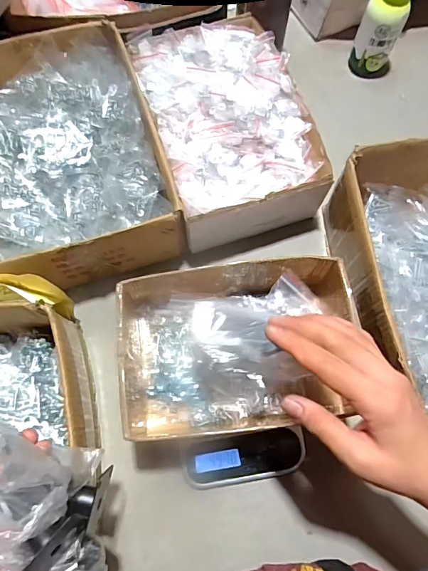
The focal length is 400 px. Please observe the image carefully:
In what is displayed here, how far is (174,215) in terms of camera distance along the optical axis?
0.461 metres

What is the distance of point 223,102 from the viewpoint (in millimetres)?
525

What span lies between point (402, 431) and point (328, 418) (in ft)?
0.170

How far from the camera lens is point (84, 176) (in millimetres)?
552

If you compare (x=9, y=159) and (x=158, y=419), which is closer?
(x=158, y=419)

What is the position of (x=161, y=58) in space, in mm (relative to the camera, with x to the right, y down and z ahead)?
(-70, -303, 534)

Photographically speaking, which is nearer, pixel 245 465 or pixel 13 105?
pixel 245 465

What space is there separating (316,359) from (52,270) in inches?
13.01

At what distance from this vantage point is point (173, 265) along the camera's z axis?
57.2cm

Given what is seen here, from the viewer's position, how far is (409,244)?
1.660 feet

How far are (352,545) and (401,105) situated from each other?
0.631 m

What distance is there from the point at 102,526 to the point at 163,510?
0.071m

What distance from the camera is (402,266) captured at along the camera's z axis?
48.3cm

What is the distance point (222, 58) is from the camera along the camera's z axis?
520 millimetres

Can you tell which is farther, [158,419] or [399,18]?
[399,18]

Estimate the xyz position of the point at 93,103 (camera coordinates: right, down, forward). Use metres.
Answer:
(-0.162, -0.244, 0.538)

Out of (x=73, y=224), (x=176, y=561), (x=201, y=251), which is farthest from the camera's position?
(x=201, y=251)

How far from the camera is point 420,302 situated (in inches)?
17.87

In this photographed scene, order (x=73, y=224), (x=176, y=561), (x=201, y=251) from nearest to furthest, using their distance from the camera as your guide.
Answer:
(x=176, y=561) → (x=73, y=224) → (x=201, y=251)

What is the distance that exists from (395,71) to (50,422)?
740 mm

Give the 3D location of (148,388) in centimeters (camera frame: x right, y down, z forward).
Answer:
(-7.7, 12.1, 46.9)

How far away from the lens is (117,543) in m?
0.450

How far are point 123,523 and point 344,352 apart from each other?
343 mm
